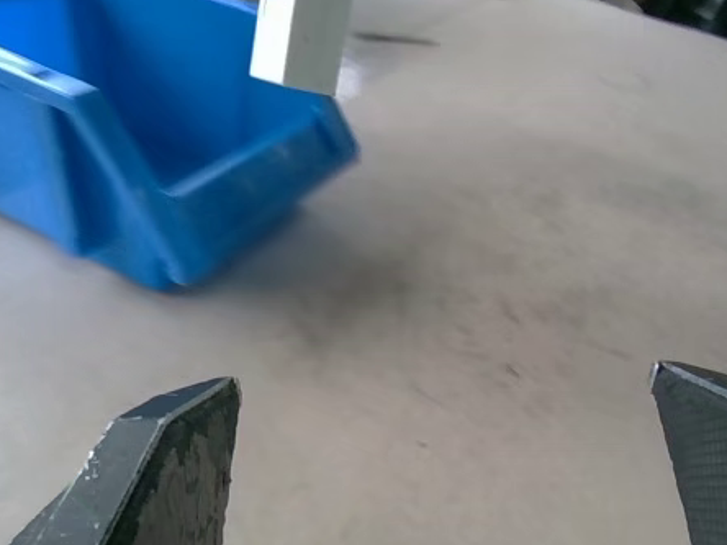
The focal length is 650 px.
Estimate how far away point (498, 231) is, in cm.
27.8
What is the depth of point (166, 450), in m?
0.073
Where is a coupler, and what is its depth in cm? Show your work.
Position in the image: (305, 27)
Endpoints: (255, 20), (346, 33)
Apparent span = √((346 - 255)² + (33 - 20)²) = 92 px
True span ≈ 2.8 cm
Depth = focal length × true span / apparent span = 650 × 2.8 / 92 = 19.8 cm
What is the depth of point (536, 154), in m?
0.337
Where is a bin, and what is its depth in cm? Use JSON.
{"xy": [76, 149], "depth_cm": 18.4}
